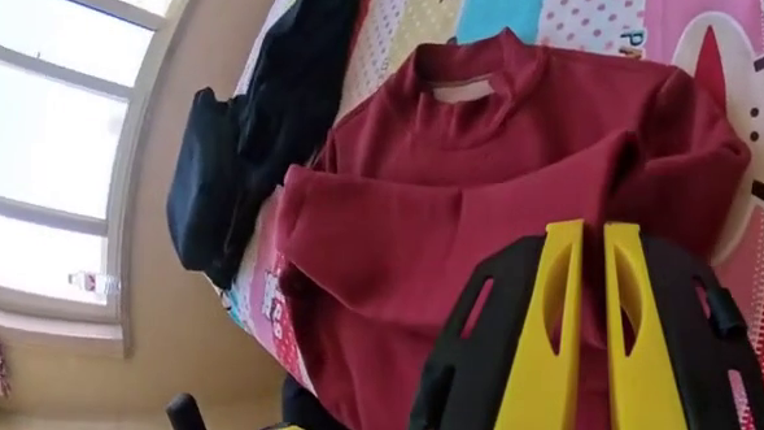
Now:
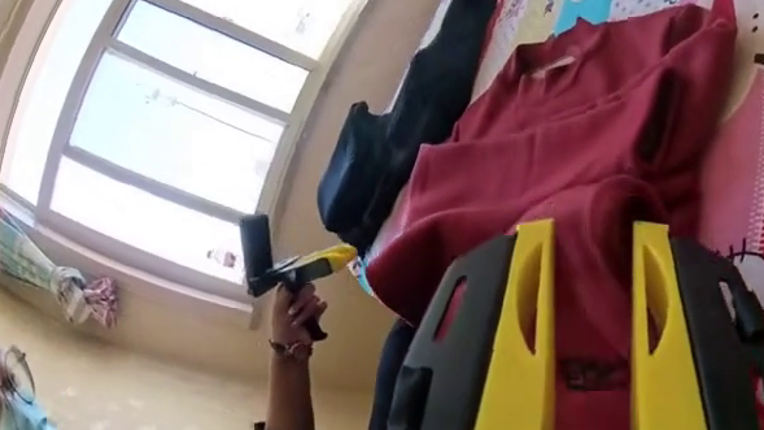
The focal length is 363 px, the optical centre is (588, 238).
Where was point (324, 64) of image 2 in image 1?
[171, 20]
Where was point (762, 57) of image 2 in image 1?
[761, 188]
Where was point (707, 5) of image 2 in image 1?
[688, 70]
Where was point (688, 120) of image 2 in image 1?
hidden
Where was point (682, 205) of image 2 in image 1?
hidden
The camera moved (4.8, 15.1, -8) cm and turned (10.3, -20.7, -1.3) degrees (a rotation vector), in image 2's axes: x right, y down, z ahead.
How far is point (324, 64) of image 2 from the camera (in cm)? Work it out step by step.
Match in image 1: (171, 20)
Lens distortion: too large to triangulate
Depth ≈ 130.7 cm
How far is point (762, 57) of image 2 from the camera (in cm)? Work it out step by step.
Match in image 1: (761, 188)
Lens distortion: too large to triangulate
Depth ≈ 25.3 cm
